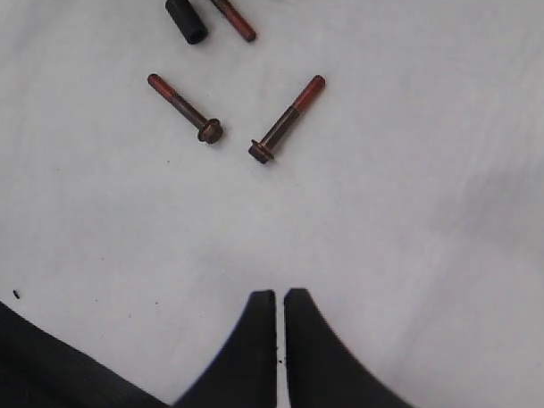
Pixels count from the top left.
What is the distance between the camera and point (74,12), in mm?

Its depth is about 356 mm.

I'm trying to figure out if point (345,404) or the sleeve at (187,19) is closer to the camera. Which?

It's point (345,404).

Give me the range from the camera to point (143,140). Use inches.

13.4 in from the camera.

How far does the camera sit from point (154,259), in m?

Somewhere near 0.335 m.

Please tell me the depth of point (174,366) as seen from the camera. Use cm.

Around 32.9 cm.

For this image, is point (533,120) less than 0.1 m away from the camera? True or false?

false

